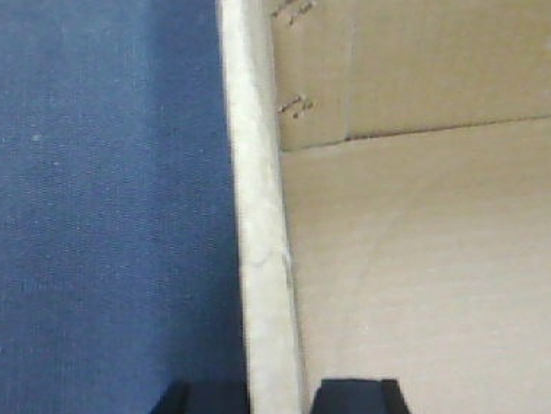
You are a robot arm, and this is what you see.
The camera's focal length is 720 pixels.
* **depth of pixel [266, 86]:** 127 mm.
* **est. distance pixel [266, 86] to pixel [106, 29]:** 325 mm.
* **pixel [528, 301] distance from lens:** 311 mm.
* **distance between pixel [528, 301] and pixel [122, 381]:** 185 mm.
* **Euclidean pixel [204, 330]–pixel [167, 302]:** 25 mm.
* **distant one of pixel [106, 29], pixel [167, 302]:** Pixel [106, 29].
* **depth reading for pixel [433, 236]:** 323 mm.
